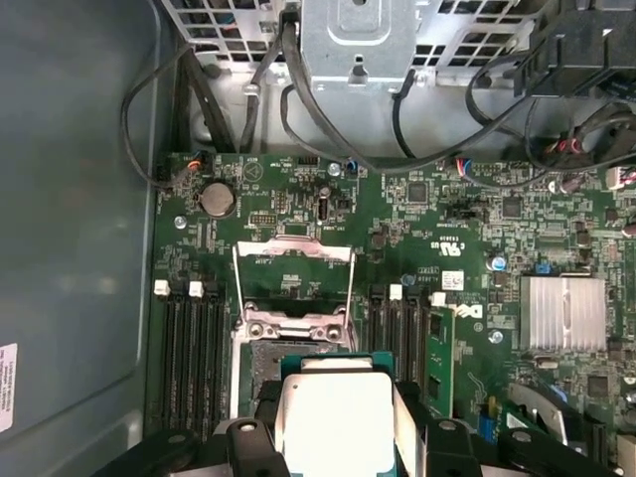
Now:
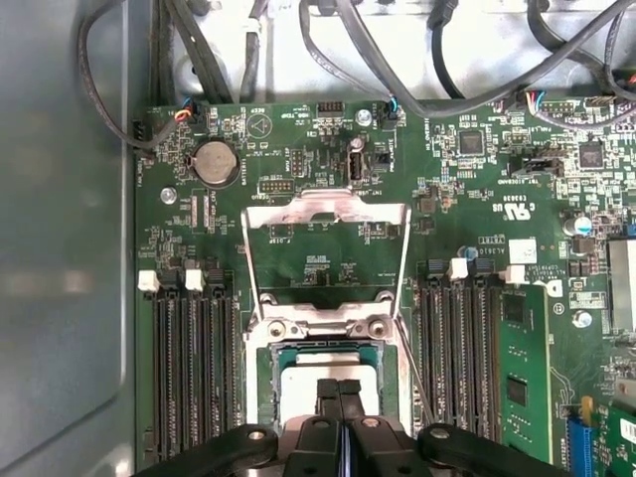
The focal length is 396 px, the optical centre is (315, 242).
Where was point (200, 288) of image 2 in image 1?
[199, 295]
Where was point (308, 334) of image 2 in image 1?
[280, 335]
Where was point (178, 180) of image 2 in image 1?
[188, 210]
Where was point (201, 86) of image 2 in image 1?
[210, 136]
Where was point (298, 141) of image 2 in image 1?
[282, 185]
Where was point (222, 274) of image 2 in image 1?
[217, 286]
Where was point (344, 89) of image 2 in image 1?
[322, 144]
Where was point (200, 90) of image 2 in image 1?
[209, 138]
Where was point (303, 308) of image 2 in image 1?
[277, 315]
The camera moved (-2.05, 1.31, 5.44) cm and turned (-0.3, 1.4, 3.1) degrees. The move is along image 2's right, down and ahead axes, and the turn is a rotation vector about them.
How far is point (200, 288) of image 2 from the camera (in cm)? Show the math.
Match in image 1: (199, 295)
Lens distortion: small
Corrected for the turn = (199, 295) rotated by (0.3, -1.4, -3.1) degrees = (192, 300)
Disparity in y = 300 − 288 = 12 px
Pixels from centre = 300 − 242 = 58 px
Depth = (focal length × move down − pixels from centre × move ahead) ÷ disparity = (396 × 1.31 − 58 × 5.44) ÷ 12 = (518.76 − 315.52) ÷ 12 = 203.24 ÷ 12 = 16.9 cm
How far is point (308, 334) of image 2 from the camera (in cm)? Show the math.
Match in image 1: (280, 335)
Lens distortion: small
Corrected for the turn = (280, 335) rotated by (0.3, -1.4, -3.1) degrees = (275, 335)
Disparity in x = 275 − 308 = -33 px
Pixels from centre = 275 − 315 = -40 px
Depth = (focal length × move right − pixels from centre × move ahead) ÷ disparity = (396 × (-2.05) − (-40) × 5.44) ÷ (-33) = (-811.8 − (-217.6)) ÷ (-33) = -594.2 ÷ (-33) = 18.0 cm
